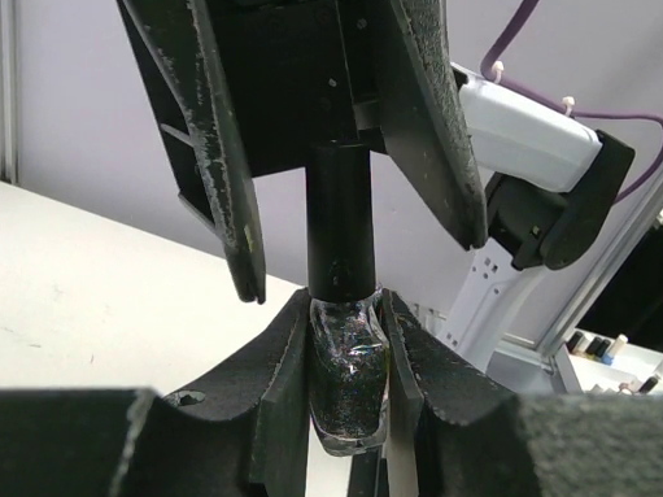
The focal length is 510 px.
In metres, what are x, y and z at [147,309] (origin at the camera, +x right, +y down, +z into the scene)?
(-0.261, 0.086, 0.733)

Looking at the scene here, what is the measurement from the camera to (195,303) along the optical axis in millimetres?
775

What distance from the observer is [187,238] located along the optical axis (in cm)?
93.8

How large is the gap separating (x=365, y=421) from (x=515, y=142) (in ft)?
0.954

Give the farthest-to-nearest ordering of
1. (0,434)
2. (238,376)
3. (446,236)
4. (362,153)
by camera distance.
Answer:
(446,236)
(362,153)
(238,376)
(0,434)

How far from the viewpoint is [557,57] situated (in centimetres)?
68.7

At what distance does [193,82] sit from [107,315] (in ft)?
2.179

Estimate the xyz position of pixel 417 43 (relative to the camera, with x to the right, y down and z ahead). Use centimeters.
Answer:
(2.0, -4.7, 11.4)

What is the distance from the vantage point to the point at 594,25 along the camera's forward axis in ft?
2.160

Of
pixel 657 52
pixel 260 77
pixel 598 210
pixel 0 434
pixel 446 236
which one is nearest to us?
pixel 0 434

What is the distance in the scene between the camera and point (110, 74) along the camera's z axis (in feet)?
2.631

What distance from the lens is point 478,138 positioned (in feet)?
1.106

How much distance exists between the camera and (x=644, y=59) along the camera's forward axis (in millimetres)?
671

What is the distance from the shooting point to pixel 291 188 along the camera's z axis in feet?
2.806

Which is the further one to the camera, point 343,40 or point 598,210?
point 598,210

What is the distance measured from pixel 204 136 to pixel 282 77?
0.051 metres

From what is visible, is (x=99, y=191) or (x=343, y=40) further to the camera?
(x=99, y=191)

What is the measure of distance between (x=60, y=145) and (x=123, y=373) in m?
0.458

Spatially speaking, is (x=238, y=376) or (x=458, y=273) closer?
(x=238, y=376)

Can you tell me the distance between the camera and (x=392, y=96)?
14.1 centimetres

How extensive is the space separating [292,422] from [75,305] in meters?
0.691

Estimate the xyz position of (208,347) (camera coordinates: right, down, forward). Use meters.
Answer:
(-0.169, 0.136, 0.710)

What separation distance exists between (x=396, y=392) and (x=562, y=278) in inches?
33.80
